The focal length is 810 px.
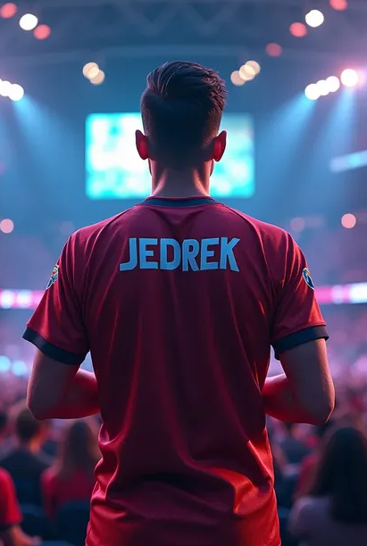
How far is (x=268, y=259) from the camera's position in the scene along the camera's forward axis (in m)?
1.88

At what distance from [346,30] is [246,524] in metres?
20.0

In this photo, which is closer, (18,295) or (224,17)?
(224,17)

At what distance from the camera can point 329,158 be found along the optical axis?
26972mm

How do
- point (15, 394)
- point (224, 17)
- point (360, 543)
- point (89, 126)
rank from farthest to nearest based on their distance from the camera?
point (89, 126) > point (224, 17) > point (15, 394) > point (360, 543)

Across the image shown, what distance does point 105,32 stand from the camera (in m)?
20.8

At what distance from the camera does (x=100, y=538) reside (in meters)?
1.80

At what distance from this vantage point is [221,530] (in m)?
1.72

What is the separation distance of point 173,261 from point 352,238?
93.8ft

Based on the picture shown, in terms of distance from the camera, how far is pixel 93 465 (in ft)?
17.8

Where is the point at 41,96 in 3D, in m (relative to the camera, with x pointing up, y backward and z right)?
(5.50, -25.11, -4.43)

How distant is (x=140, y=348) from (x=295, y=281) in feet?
1.30

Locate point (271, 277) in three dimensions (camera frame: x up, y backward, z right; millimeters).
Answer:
(-11, -1873, 203)

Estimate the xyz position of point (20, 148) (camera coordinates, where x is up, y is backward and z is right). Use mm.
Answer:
(4166, -26933, -5465)

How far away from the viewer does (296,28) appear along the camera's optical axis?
67.7ft

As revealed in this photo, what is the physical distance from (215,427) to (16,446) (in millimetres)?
4763

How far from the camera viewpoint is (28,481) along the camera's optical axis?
6208mm

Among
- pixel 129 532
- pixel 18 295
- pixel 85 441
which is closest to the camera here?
pixel 129 532

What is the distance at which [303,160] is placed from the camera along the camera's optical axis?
26.9 meters

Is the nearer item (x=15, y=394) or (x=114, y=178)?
(x=15, y=394)

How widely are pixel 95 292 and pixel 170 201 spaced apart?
290mm

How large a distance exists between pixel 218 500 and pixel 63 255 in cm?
69
